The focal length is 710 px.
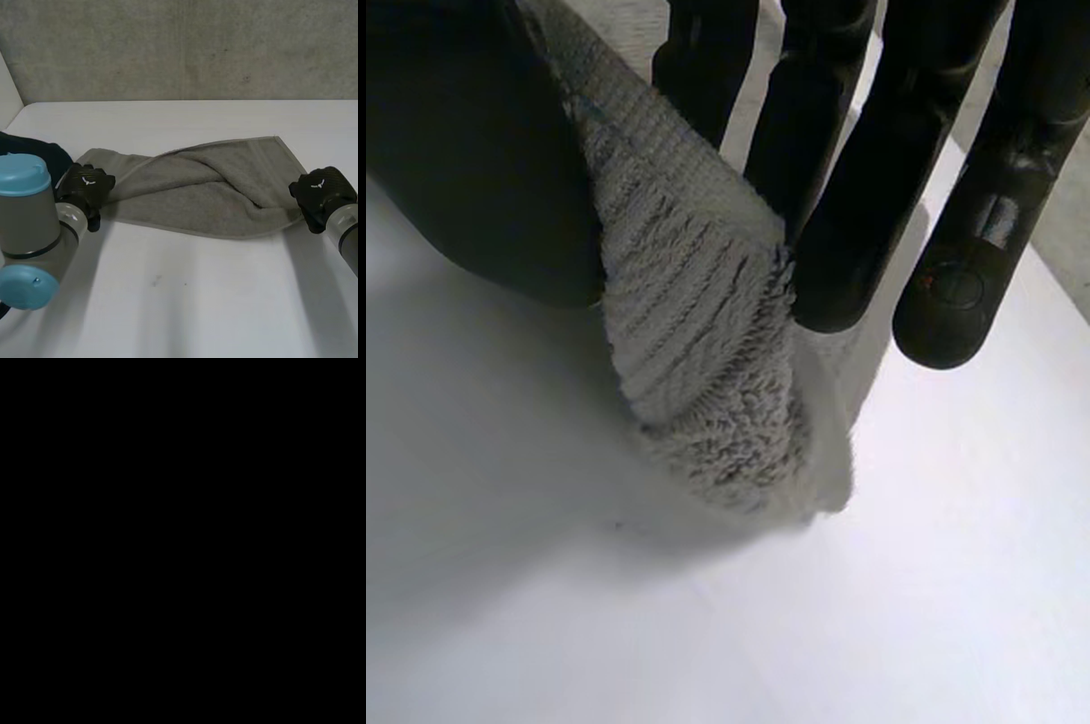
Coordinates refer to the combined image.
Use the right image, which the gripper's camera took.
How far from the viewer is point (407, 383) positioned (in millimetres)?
166

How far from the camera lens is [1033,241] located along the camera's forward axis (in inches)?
24.74

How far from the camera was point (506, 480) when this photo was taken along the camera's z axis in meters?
0.171

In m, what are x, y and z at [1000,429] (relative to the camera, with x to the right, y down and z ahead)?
(0.144, 0.036, 0.374)

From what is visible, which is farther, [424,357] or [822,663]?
[822,663]

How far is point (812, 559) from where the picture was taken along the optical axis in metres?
0.227

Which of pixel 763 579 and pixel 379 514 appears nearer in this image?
pixel 379 514

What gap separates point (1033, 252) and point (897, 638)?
483 millimetres

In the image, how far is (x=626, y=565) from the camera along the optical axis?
181mm

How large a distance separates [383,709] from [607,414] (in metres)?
0.091

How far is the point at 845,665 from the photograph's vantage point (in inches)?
8.41

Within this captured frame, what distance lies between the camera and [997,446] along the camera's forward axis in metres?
0.360

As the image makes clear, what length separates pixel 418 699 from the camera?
0.443ft

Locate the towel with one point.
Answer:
[697, 320]

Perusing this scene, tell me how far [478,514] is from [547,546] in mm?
18

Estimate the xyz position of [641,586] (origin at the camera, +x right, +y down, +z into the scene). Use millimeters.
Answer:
(-22, 57, 181)

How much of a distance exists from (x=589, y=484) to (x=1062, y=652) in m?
0.233

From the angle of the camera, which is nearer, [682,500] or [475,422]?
[475,422]
